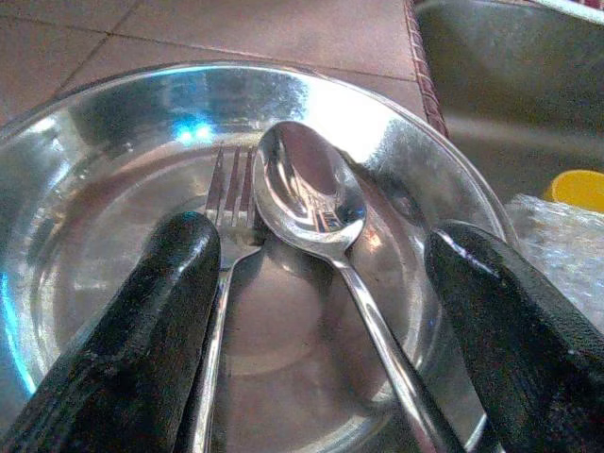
I'd like to know which is nearer the camera: pixel (x=185, y=419) or the fork @ (x=227, y=192).
=> Pixel (x=185, y=419) is nearer.
I'd like to know which is nearer the camera: the dish @ (x=103, y=169) or pixel (x=507, y=271).
=> Pixel (x=507, y=271) is nearer.
I'd like to know which is nearer the camera: pixel (x=386, y=50) or the spoon @ (x=308, y=192).
=> The spoon @ (x=308, y=192) is nearer.
I'd like to know which is nearer the camera: pixel (x=391, y=382) or pixel (x=539, y=160).
=> Pixel (x=391, y=382) is nearer.
I'd like to know which is nearer the camera: pixel (x=488, y=38) or pixel (x=195, y=112).
=> Pixel (x=195, y=112) is nearer.
how far the spoon @ (x=308, y=192) from the fork @ (x=227, y=192)
(Unit: cm)
=> My estimate is 3.2 centimetres.
